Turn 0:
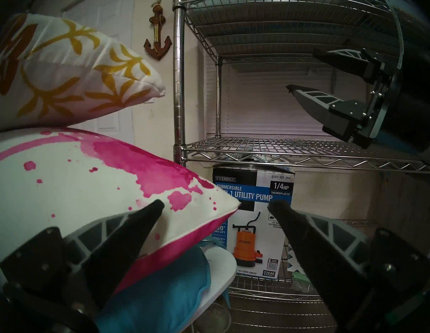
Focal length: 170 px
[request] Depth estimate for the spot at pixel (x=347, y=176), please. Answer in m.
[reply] 0.796
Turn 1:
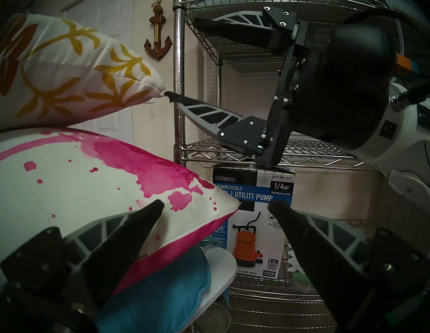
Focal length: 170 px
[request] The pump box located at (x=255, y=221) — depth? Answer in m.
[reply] 0.445
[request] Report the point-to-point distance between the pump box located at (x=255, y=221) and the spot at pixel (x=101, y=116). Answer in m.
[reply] 0.405
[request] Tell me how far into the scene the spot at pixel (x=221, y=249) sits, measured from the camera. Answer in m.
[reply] 0.355
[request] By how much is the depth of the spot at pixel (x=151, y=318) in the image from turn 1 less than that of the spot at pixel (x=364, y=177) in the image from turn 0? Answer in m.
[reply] 0.624
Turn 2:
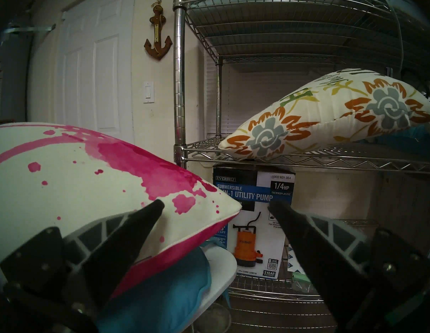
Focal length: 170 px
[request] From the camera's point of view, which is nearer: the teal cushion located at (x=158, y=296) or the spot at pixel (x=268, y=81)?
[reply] teal cushion located at (x=158, y=296)
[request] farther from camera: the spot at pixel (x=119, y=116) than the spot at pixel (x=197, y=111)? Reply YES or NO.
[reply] YES
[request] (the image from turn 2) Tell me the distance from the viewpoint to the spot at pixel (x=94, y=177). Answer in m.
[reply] 0.117
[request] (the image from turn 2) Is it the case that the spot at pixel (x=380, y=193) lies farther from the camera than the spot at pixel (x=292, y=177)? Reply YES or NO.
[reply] YES
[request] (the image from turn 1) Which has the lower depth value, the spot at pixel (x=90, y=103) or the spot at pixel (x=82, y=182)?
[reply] spot at pixel (x=82, y=182)
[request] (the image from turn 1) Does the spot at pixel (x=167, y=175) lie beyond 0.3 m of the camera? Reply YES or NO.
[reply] NO
